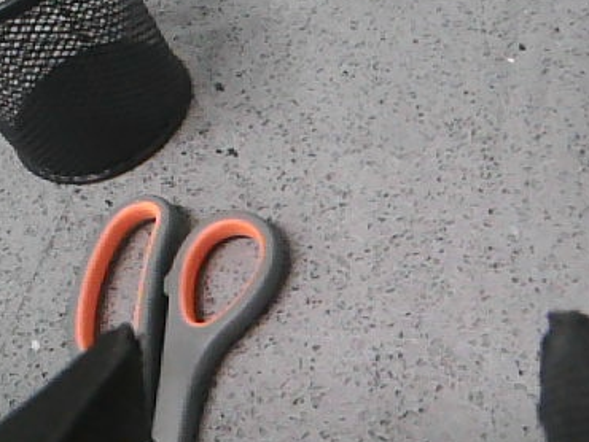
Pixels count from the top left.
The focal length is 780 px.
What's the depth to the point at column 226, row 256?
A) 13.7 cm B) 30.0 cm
B
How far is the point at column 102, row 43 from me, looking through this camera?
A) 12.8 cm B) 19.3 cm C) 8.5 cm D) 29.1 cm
D
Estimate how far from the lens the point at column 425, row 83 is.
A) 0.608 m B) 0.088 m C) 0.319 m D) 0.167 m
C
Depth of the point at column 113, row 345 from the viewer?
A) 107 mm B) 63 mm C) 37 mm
A
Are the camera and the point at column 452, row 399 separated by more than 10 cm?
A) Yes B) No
A
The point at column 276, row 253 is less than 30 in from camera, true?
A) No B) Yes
B
